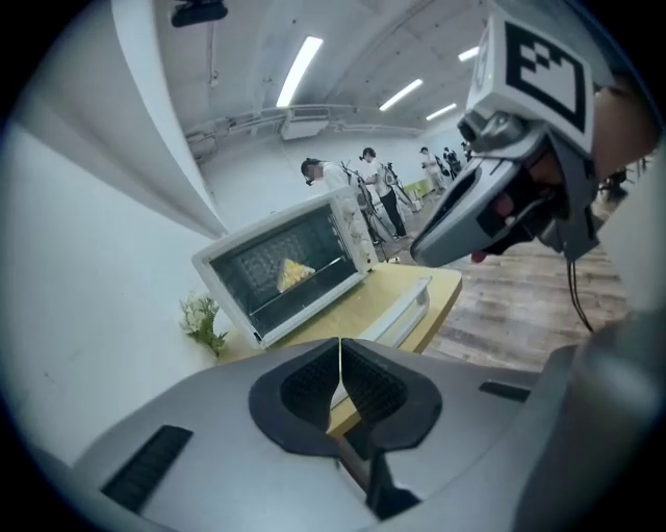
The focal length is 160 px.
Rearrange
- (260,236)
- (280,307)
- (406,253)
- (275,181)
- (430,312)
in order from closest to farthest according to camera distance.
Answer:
(430,312) < (260,236) < (280,307) < (406,253) < (275,181)

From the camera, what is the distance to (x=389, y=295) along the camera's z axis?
1.178ft

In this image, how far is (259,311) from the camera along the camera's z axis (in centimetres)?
35.5

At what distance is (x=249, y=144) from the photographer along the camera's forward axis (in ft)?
8.466

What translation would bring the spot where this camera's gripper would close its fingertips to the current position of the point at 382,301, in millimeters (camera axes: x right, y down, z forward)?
(99, 34, 239)

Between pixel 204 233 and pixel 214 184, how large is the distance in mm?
2065

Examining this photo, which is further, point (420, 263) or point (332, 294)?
point (332, 294)

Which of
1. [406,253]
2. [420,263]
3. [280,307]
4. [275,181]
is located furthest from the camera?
[275,181]

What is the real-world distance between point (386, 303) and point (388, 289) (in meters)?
0.056

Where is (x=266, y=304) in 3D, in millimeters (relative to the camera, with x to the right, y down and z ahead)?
(-170, 102, 362)

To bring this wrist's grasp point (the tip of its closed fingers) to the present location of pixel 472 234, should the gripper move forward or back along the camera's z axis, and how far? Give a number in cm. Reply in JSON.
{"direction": "back", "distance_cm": 3.0}

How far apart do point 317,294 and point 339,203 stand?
0.821ft

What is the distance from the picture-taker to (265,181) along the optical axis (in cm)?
284.8

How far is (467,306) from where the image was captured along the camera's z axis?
92.6 centimetres

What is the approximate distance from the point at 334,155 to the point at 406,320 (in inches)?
167.31

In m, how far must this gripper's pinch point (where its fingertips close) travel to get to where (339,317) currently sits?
0.265

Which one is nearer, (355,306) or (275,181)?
(355,306)

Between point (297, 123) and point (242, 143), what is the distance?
1.210 meters

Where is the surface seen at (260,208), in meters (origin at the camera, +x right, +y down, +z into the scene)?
(-1.503, -1.114, 2.862)

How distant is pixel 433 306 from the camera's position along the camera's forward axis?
0.877 ft

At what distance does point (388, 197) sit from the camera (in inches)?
101.21

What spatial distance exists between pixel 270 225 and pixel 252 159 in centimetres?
351.8

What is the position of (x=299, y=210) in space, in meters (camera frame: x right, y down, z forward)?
(-0.084, -0.122, 0.342)

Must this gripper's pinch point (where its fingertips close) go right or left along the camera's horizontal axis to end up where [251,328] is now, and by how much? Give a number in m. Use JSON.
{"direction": "left", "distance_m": 0.203}

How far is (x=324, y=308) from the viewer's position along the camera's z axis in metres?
0.425

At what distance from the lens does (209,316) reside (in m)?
0.381

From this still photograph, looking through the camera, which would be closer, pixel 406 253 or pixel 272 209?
pixel 406 253
